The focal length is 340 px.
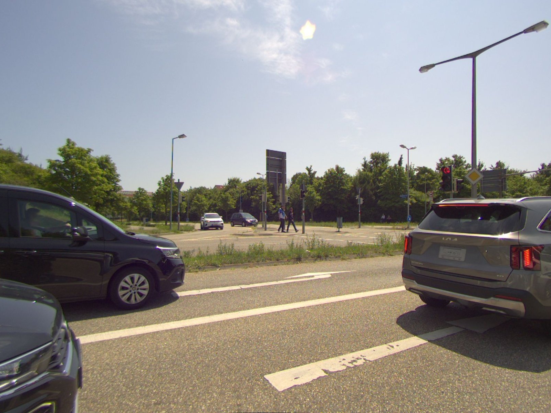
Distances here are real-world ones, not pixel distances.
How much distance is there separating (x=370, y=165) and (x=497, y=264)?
66.9 meters

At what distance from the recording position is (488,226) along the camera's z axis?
13.8 ft

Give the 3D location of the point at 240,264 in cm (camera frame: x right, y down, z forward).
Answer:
(-93, 145, 888)

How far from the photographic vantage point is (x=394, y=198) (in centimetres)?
5771

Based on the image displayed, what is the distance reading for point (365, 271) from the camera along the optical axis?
27.3 feet

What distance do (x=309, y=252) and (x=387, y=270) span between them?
252cm

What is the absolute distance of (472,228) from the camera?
4.32 m

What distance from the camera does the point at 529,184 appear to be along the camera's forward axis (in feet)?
198

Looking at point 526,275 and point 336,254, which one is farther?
point 336,254

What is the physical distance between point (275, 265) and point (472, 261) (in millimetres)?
5333

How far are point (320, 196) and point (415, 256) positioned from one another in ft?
186

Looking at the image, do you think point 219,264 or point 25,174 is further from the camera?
point 25,174

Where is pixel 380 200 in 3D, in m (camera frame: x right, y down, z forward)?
(17.57, -0.95, 57.26)

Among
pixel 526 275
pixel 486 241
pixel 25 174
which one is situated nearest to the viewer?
pixel 526 275

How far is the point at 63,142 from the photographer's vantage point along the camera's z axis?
2841 cm

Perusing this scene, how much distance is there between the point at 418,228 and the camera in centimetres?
474

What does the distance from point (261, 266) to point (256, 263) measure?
54cm

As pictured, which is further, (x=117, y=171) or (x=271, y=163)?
(x=117, y=171)

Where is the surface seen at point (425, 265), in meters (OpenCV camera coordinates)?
(2.02, 0.76, 4.62)

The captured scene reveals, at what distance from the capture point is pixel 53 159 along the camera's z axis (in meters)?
26.7

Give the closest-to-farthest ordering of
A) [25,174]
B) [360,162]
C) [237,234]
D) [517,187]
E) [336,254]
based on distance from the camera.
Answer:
[336,254], [237,234], [25,174], [517,187], [360,162]

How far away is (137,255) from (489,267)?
4.76 m

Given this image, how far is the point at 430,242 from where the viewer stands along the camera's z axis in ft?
15.5
